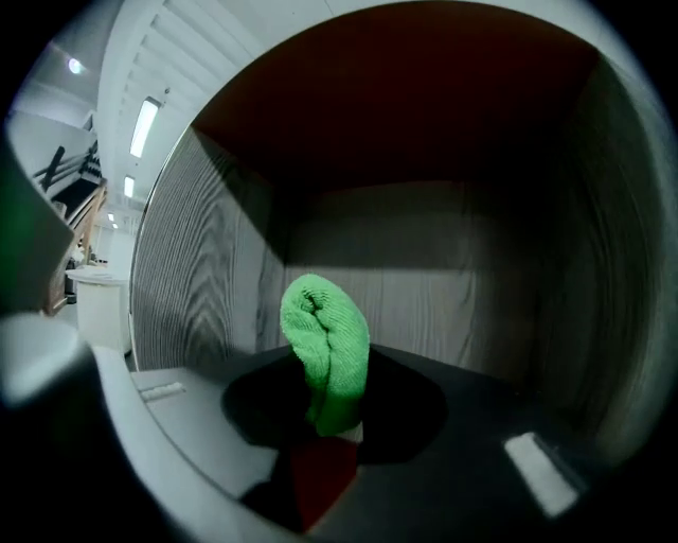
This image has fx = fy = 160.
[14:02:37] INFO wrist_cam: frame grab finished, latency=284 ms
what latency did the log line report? 284 ms
Which sits in front relative to the camera, point [190, 250] or point [233, 185]? Format: JSON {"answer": "point [190, 250]"}
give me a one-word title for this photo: tidying
Depth to the green cloth near [326, 347], please. (in centimetres) Format: JSON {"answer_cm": 7.3}
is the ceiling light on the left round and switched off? no, it's a long tube light and it's on
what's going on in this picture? a fisheye view from a gripper shows a rolled-up green cloth held in front of an open wood-grain compartment, with a bright room off to the left.
